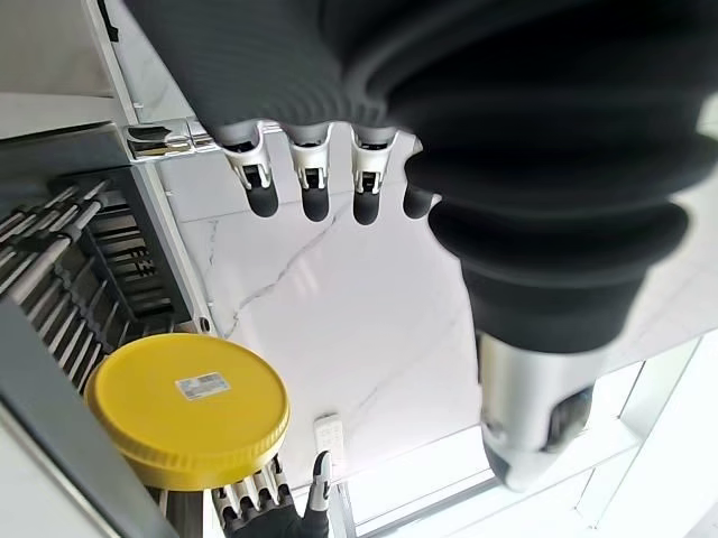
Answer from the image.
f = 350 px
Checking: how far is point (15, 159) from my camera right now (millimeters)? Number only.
351

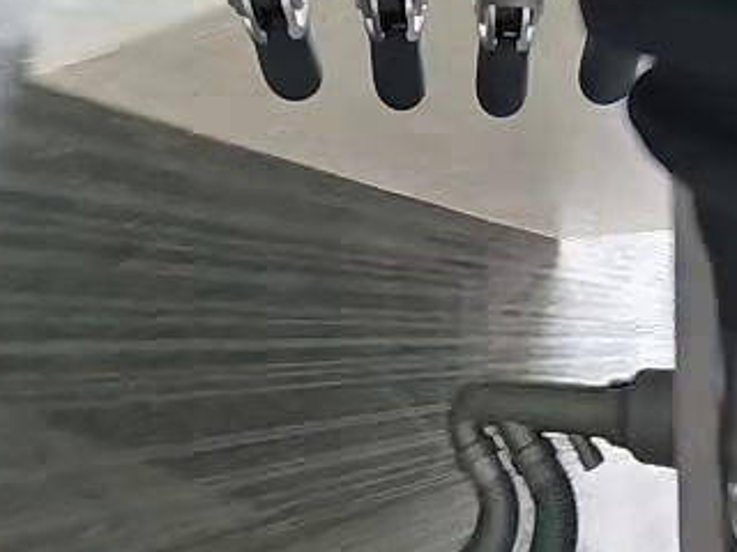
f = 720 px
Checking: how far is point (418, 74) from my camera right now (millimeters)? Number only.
180

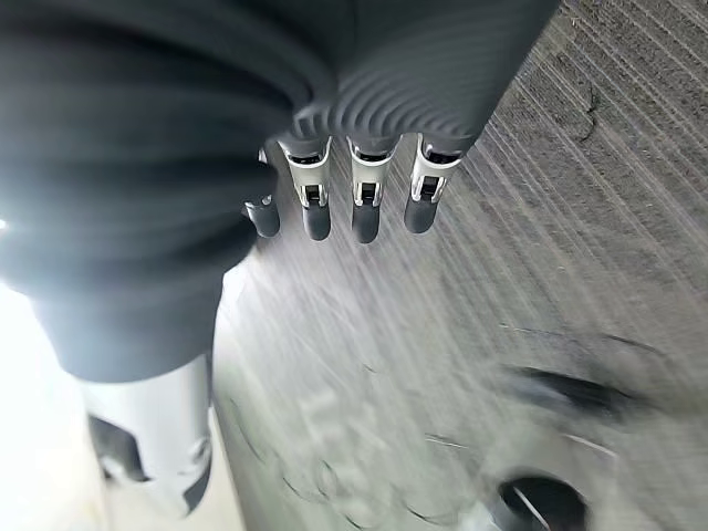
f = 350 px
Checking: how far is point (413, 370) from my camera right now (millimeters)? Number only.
887

